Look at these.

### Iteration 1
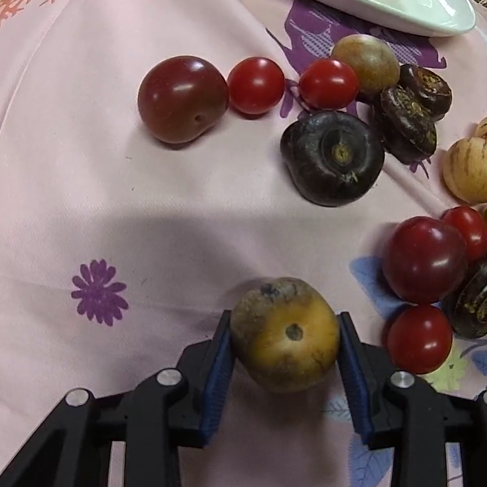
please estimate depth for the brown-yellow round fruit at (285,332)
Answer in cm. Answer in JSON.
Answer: {"estimate_cm": 10.0}

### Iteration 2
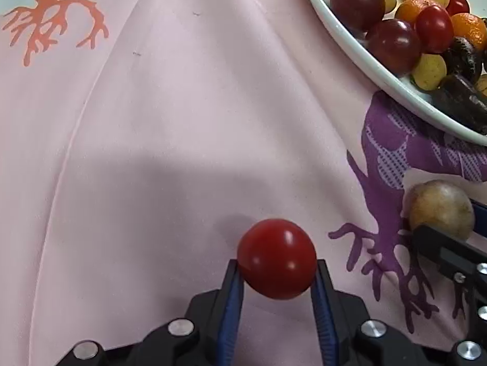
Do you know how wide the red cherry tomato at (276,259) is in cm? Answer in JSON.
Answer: {"estimate_cm": 3.0}
